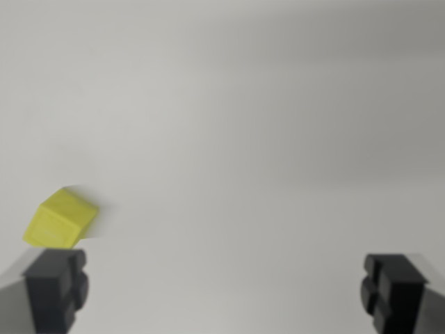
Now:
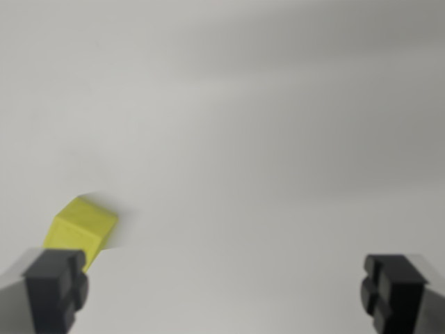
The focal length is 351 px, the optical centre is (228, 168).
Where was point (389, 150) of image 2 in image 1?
[350, 166]
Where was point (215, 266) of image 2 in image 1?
[186, 260]
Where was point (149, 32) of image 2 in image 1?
[138, 42]
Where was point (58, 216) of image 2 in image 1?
[43, 205]
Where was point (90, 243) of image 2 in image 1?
[70, 232]
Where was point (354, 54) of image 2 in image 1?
[323, 77]
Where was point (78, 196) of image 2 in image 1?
[63, 187]
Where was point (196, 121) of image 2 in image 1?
[177, 126]
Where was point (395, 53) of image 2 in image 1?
[360, 79]
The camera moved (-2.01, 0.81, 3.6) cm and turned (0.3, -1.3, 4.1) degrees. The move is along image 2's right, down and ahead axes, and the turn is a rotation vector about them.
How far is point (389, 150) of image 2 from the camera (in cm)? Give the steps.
Same point in image 1: (350, 166)
Lens distortion: small
Without the rotation = (350, 166) rotated by (-0.3, 1.3, -4.1) degrees = (359, 159)
Disparity in x = 359 - 389 = -30 px
Pixels from centre = 359 - 228 = 131 px
Depth = (focal length * move right - pixels from centre * move ahead) / disparity = (351 * (-2.01) - 131 * 3.6) / (-30) = (-705.51 - 471.6) / (-30) = -1177.11 / (-30) = 39.2 cm
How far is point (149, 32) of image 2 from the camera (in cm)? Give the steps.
Same point in image 1: (138, 42)
Lens distortion: small
Without the rotation = (138, 42) rotated by (-0.3, 1.3, -4.1) degrees = (138, 51)
Disparity in y = 51 - 32 = 19 px
Pixels from centre = 51 - 168 = -117 px
Depth = (focal length * move down - pixels from centre * move ahead) / disparity = (351 * 0.81 - (-117) * 3.6) / 19 = (284.31 - (-421.2)) / 19 = 705.51 / 19 = 37.1 cm
